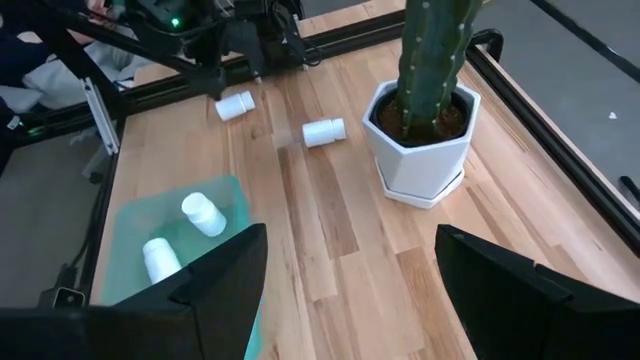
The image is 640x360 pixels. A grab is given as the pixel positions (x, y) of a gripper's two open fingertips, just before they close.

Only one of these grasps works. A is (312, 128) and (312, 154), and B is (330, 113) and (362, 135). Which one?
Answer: A

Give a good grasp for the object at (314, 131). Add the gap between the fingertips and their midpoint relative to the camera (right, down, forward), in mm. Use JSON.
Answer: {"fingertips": [[303, 147], [347, 128]], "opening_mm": 85, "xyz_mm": [-1, -74, 570]}

